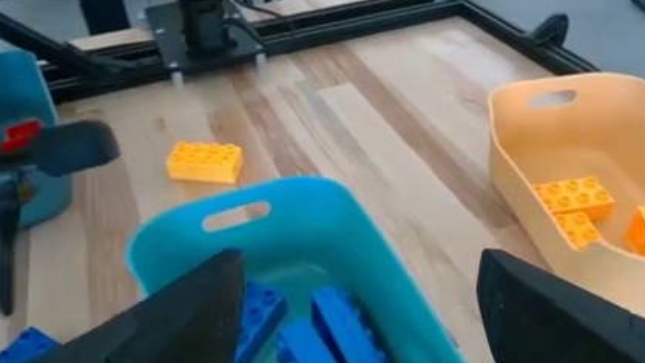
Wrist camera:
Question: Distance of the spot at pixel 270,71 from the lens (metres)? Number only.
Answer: 0.623

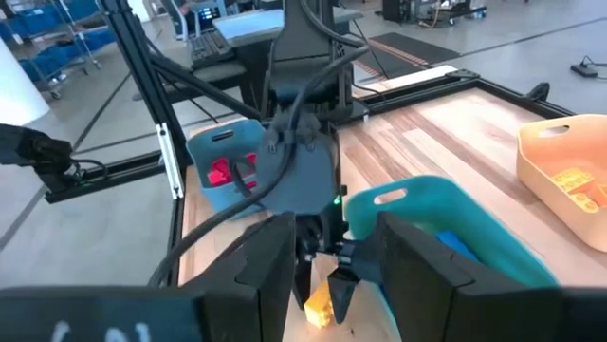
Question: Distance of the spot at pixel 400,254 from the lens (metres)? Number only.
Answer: 0.081

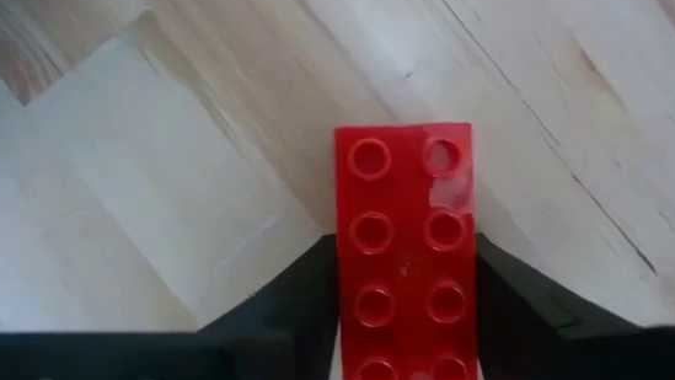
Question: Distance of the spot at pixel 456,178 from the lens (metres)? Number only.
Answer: 0.087

